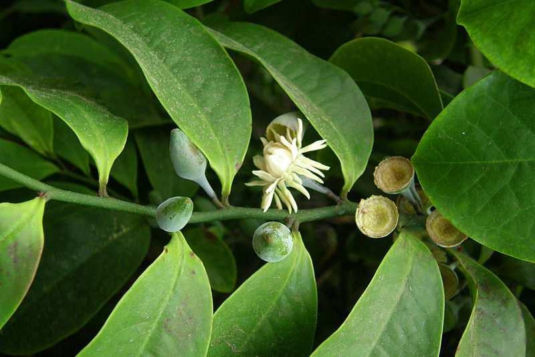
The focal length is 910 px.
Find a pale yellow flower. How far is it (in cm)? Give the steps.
Pixel: (285, 163)
Opposite edges: (279, 208), (293, 113)
Apparent size = √((293 - 279)² + (208 - 113)²) = 96 px
Physical size ≈ 2.5 cm
Depth = focal length · physical size / apparent size = 910 · 2.5 / 96 = 23.7 cm
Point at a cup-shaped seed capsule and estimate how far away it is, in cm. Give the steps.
Pixel: (376, 216)
Opposite edges: (355, 219), (397, 213)
Apparent size = √((397 - 355)² + (219 - 213)²) = 42 px
Physical size ≈ 1.1 cm
Depth = focal length · physical size / apparent size = 910 · 1.1 / 42 = 23.8 cm
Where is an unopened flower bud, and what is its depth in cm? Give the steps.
Pixel: (189, 161)
Opposite edges: (171, 130), (212, 199)
Apparent size = √((212 - 171)² + (199 - 130)²) = 80 px
Physical size ≈ 2.0 cm
Depth = focal length · physical size / apparent size = 910 · 2.0 / 80 = 22.8 cm
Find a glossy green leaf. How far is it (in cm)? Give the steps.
Pixel: (311, 92)
Opposite edges: (238, 22), (370, 151)
Apparent size = √((370 - 238)² + (151 - 22)²) = 185 px
Physical size ≈ 5.1 cm
Depth = focal length · physical size / apparent size = 910 · 5.1 / 185 = 25.1 cm
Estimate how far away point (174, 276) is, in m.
0.227
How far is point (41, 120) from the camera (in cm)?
28.3
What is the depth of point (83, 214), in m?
0.289
